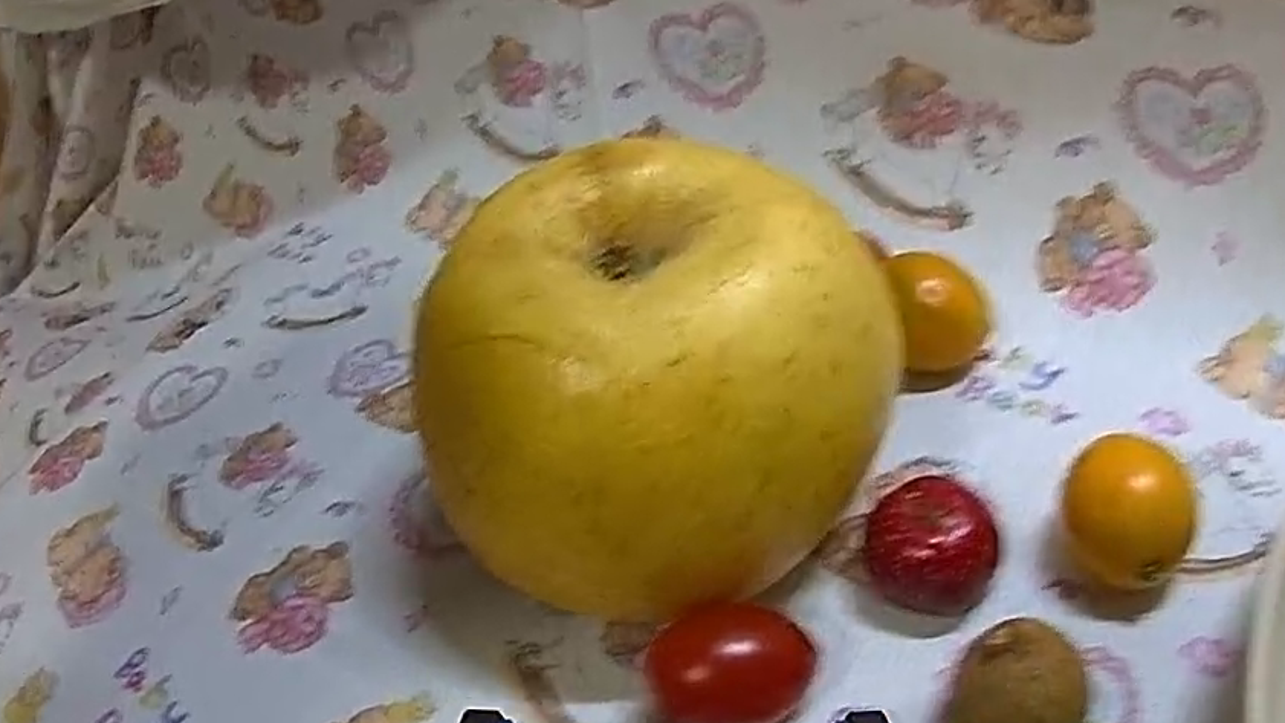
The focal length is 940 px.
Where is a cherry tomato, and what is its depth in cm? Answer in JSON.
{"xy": [729, 667], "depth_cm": 14.7}
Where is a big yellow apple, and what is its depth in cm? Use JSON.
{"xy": [657, 376], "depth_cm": 13.3}
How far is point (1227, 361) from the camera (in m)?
0.199
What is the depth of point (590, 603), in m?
0.158
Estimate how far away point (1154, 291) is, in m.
0.211
